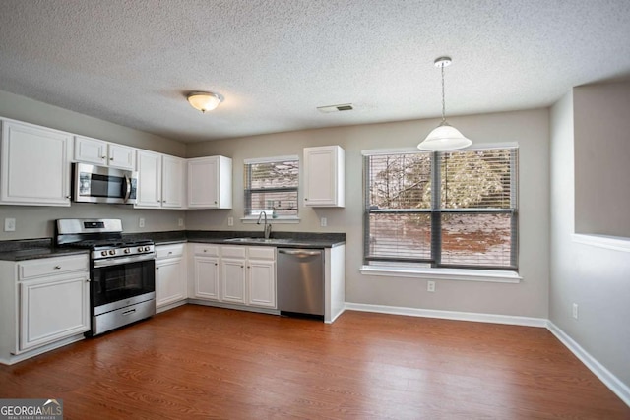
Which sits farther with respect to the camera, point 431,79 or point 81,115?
point 81,115

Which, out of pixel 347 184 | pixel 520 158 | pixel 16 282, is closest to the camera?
pixel 16 282

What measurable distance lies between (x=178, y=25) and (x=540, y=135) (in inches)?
145

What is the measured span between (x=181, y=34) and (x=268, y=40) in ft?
1.86

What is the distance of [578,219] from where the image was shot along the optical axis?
2.89m

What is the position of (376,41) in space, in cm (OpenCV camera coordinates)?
(42, -115, 221)

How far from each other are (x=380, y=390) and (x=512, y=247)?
244cm

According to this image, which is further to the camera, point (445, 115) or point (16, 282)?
point (445, 115)

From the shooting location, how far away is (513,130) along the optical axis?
3.65 meters

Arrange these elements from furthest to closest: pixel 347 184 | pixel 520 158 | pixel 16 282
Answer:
pixel 347 184, pixel 520 158, pixel 16 282

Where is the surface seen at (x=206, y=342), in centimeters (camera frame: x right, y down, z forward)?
(-105, 128, 312)

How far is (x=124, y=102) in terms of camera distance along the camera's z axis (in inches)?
134

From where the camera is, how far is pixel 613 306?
2.32 meters

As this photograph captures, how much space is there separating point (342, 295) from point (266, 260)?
3.51 feet

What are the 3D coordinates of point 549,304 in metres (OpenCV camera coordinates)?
(2.53, 1.02, 3.50)

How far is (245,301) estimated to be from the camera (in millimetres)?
4094

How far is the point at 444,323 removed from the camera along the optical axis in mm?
3670

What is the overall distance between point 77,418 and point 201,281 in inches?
96.3

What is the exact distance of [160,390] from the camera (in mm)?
2275

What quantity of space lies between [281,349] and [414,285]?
1.85 m

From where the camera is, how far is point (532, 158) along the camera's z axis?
3584 mm

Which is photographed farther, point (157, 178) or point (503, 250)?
point (157, 178)

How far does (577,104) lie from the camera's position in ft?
9.66
